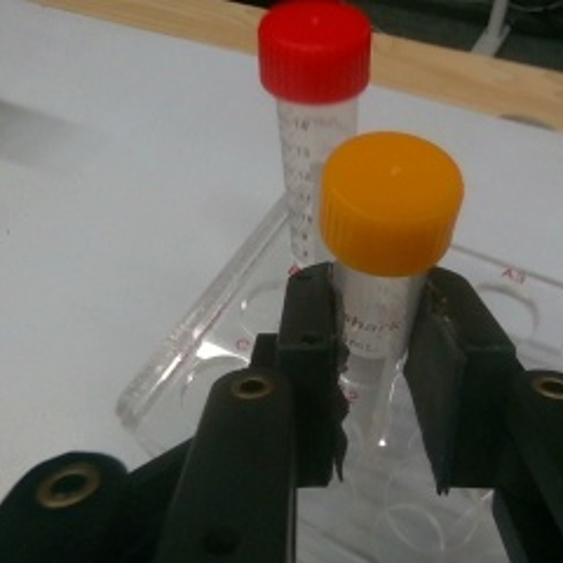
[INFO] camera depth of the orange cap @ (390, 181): 0.06 metres.
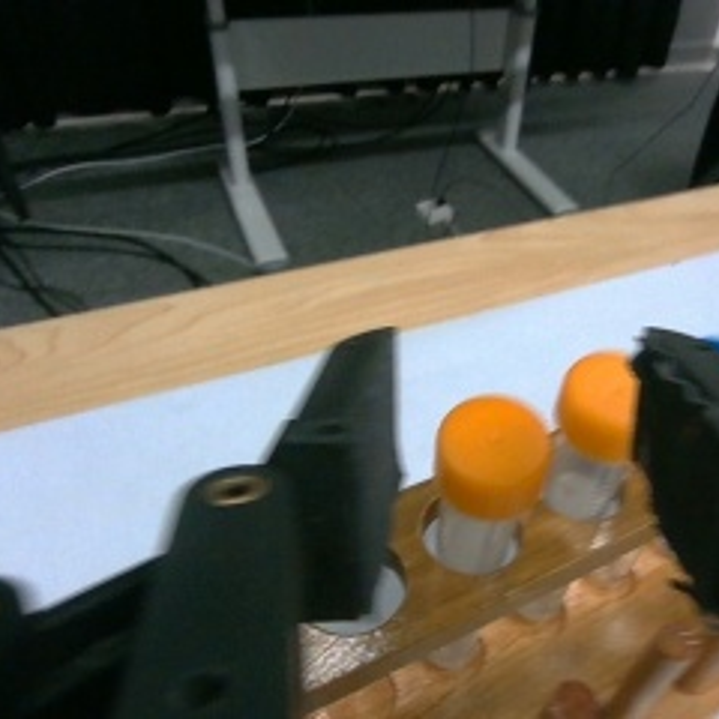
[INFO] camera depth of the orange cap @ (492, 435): 0.12 metres.
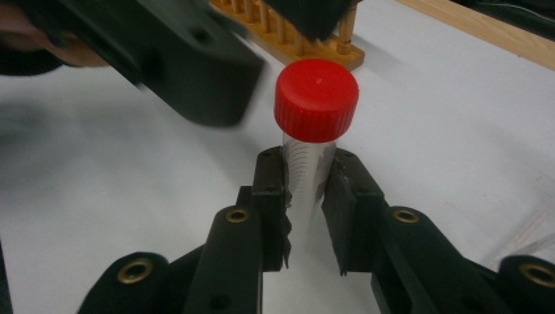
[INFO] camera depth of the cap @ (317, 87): 0.06 metres.
